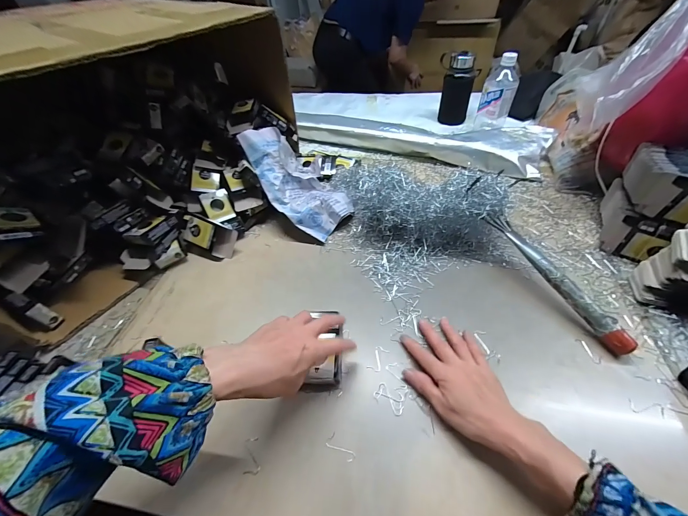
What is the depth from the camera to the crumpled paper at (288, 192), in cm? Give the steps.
Edge pixels: (239, 133), (336, 226)
Real size across the view ≈ 26.8 cm
Size in the image = sqrt((336 - 239)^2 + (226 - 133)^2) = 134 px
Focal length ≈ 290 px
Distance = focal length * real size / size in the image = 290 * 26.8 / 134 = 58.0 cm
